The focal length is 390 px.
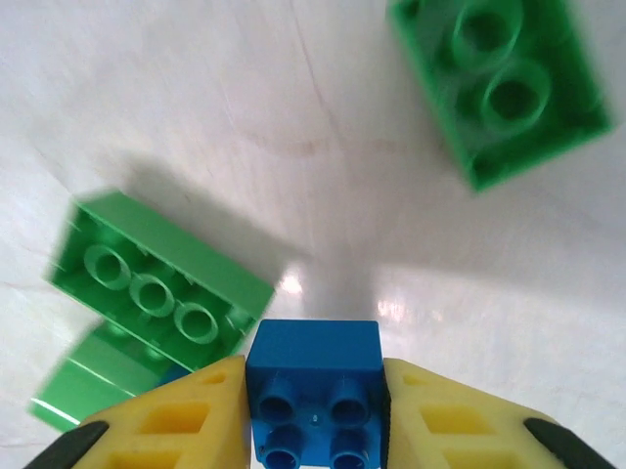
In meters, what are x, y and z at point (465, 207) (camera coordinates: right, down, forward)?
(0.047, -0.008, 0.115)

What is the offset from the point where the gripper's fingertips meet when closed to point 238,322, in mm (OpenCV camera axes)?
(-24, -7, 30)

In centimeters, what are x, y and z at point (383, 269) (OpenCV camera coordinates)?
(2.4, 1.1, 12.5)

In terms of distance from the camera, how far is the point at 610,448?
13.2 centimetres

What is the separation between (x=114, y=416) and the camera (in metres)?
0.07

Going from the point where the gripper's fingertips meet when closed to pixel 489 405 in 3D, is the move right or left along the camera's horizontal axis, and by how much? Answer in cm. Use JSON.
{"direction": "right", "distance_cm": 3.1}

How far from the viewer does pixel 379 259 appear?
0.407 feet

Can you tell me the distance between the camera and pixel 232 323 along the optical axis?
123 mm

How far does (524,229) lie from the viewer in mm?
114

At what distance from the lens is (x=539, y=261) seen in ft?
0.38

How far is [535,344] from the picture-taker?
12.4 centimetres

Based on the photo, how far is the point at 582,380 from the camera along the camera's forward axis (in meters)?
0.13

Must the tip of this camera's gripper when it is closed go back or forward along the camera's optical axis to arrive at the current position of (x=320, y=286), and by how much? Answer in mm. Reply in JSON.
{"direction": "forward", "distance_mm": 38}

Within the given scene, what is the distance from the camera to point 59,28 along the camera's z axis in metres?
0.12

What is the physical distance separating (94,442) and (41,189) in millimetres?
112

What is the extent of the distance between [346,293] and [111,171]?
9.0 centimetres

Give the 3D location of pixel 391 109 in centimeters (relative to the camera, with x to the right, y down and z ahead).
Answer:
(2.4, -3.6, 10.9)

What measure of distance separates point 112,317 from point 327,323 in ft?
0.23

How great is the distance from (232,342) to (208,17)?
98 mm

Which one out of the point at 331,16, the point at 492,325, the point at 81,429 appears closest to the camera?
the point at 81,429

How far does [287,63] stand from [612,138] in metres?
0.09

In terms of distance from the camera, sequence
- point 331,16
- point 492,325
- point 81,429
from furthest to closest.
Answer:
point 492,325 → point 331,16 → point 81,429

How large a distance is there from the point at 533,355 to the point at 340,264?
7.0cm

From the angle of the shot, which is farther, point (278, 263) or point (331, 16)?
point (278, 263)

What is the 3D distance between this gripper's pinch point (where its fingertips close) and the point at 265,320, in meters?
0.02

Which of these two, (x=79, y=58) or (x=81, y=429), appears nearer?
(x=81, y=429)
